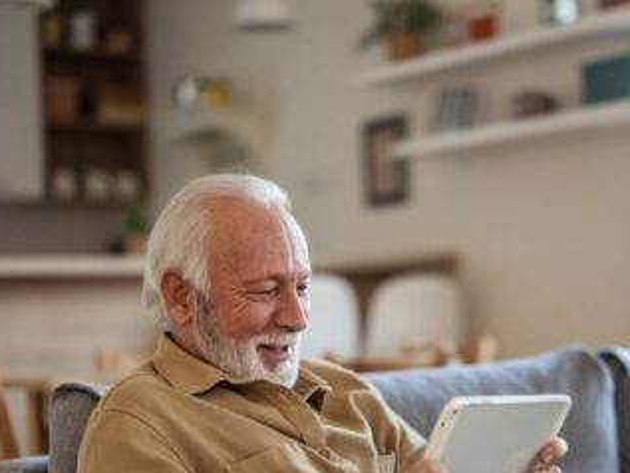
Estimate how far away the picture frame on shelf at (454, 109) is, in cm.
567.6
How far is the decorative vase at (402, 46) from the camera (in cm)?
582.8
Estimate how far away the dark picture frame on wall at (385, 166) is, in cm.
627.7
